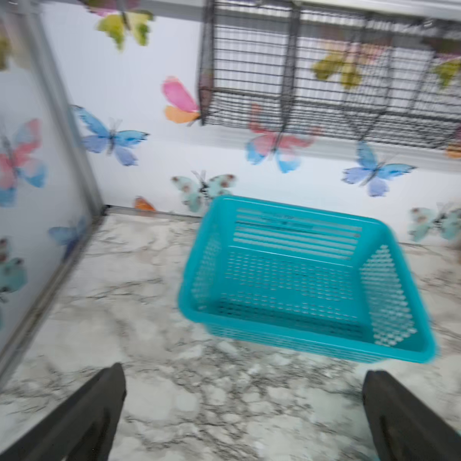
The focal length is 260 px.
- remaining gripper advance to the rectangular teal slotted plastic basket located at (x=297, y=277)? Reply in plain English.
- The approach depth from the fingertips to the rectangular teal slotted plastic basket located at (x=297, y=277) is about 36.3 cm.
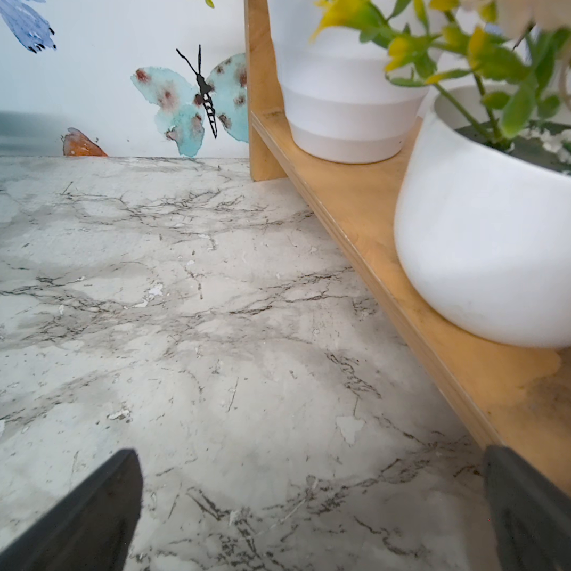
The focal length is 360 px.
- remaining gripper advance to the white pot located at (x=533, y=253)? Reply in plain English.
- The approach depth from the fingertips to the white pot located at (x=533, y=253) is about 4.6 cm.
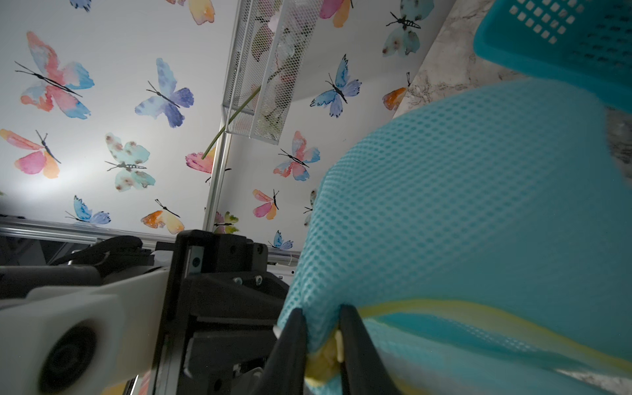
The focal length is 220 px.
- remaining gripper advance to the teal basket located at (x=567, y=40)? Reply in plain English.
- The approach depth from the fingertips to the teal basket located at (x=567, y=40) is about 26.2 cm.
